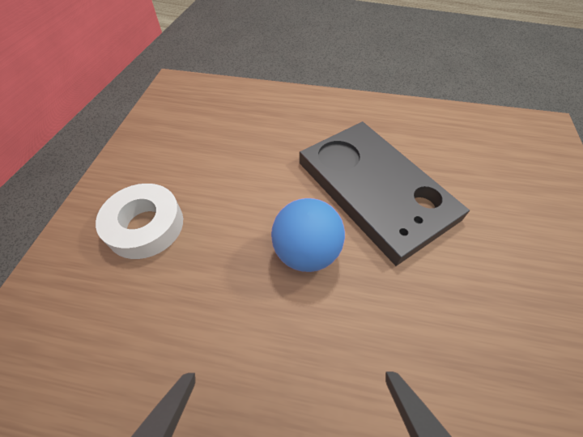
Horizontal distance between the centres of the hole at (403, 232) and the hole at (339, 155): 10 cm
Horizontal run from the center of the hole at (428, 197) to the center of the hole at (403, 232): 5 cm
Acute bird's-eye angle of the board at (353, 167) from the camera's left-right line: 56 degrees
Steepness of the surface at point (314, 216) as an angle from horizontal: 8 degrees
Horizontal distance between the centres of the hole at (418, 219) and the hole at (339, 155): 10 cm
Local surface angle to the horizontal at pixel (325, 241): 48 degrees
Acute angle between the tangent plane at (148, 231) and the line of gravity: 90 degrees
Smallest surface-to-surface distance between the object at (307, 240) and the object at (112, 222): 9 cm
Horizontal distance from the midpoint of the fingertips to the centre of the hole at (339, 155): 22 cm
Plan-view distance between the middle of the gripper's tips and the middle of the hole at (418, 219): 17 cm
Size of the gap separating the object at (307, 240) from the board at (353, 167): 3 cm
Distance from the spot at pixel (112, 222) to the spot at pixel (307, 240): 17 cm
